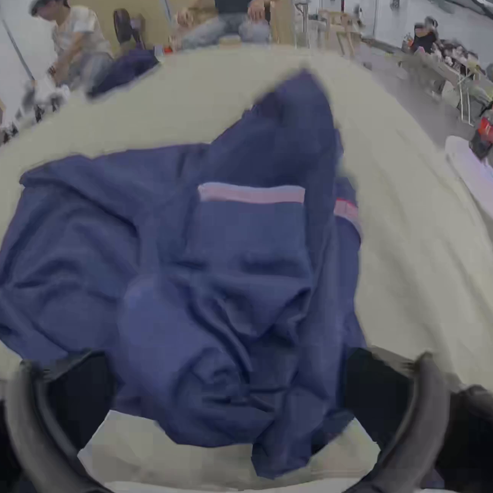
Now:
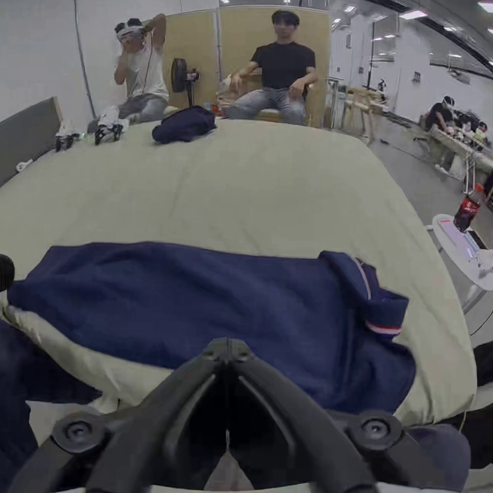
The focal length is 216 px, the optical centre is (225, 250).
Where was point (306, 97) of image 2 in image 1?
[270, 17]
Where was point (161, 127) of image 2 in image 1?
[97, 79]
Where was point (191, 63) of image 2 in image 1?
[133, 11]
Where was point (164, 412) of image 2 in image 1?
on the gripper
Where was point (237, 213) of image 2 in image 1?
hidden
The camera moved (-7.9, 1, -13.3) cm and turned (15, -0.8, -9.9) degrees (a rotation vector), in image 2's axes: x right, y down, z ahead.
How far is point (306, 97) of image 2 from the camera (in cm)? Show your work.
Match in image 1: (270, 17)
Lens distortion: too large to triangulate
Estimated depth ≈ 114.3 cm
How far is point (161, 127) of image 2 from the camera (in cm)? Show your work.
Match in image 1: (97, 79)
Lens distortion: too large to triangulate
Estimated depth ≈ 76.2 cm
